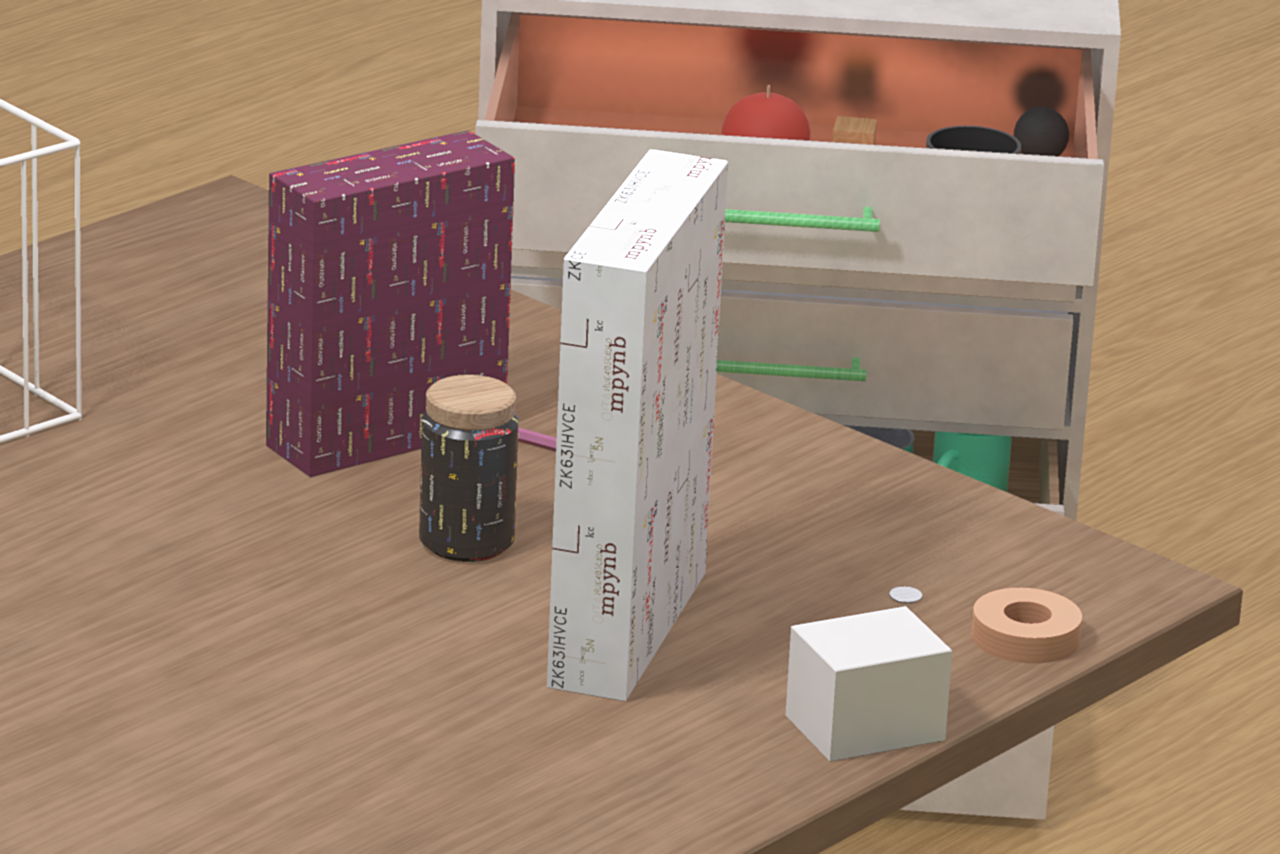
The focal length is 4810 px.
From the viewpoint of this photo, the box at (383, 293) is 332 cm away.
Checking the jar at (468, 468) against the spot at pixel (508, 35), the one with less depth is the jar at (468, 468).
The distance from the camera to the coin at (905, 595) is 321 cm.
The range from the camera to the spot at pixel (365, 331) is 332 cm.
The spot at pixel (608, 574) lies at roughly 303 cm from the camera.
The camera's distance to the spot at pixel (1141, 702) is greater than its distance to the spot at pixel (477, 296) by 108 cm.
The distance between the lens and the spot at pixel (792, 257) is 401 cm.
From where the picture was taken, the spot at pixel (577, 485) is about 301 cm away.
